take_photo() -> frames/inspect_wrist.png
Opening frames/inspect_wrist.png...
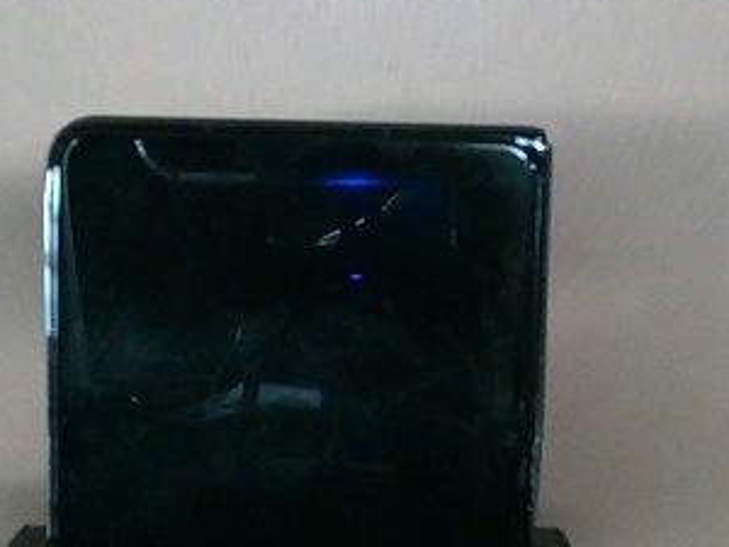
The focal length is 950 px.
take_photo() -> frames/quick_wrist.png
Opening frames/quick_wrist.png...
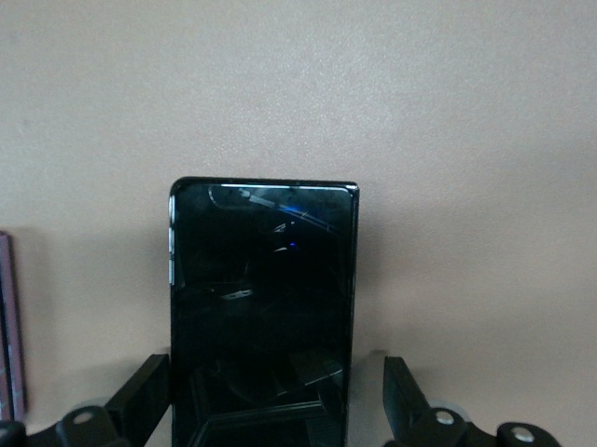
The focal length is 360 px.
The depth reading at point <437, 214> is 14.5 centimeters.
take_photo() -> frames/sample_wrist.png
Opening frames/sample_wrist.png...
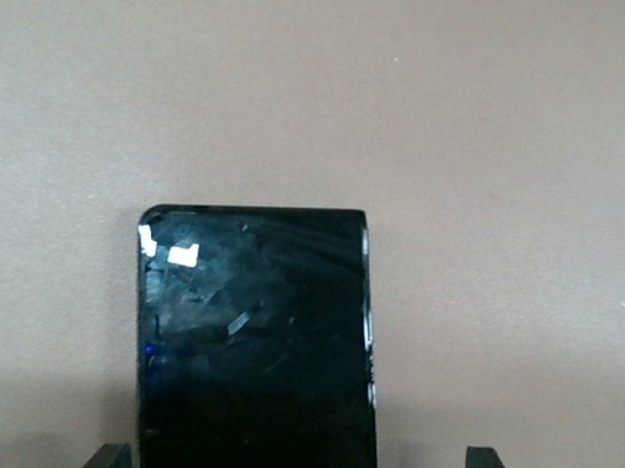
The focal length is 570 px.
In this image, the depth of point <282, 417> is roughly 15.1 centimeters.
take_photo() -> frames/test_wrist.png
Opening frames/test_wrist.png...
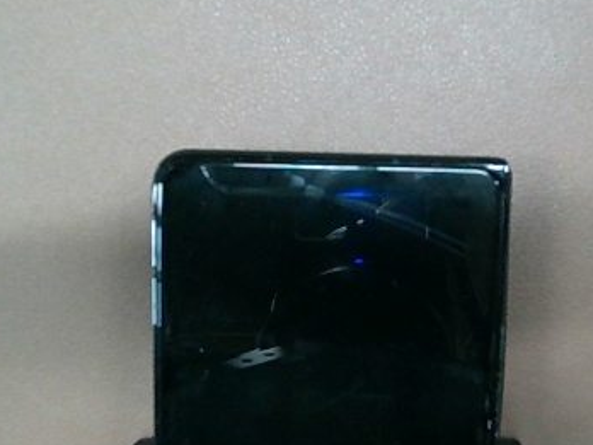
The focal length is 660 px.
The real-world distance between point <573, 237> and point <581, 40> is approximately 4.1 centimeters.
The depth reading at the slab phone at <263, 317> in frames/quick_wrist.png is 13.5 centimeters.
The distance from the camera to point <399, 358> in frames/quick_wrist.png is 14.1 centimeters.
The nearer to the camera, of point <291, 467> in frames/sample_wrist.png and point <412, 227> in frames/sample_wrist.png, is point <291, 467> in frames/sample_wrist.png.
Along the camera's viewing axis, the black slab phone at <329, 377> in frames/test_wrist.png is 13.1 centimeters out.
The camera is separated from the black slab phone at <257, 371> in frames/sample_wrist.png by 15.2 centimeters.
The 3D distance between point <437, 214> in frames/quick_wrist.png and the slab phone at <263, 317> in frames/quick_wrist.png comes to 7.9 centimeters.
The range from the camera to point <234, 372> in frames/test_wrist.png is 13.2 centimeters.
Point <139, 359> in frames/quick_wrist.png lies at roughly 15.1 centimeters from the camera.
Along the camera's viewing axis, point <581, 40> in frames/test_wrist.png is 12.9 centimeters out.
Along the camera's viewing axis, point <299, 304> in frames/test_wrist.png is 13.0 centimeters out.
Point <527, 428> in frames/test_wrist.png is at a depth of 14.0 centimeters.
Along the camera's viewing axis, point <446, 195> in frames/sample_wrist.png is 20.3 centimeters out.
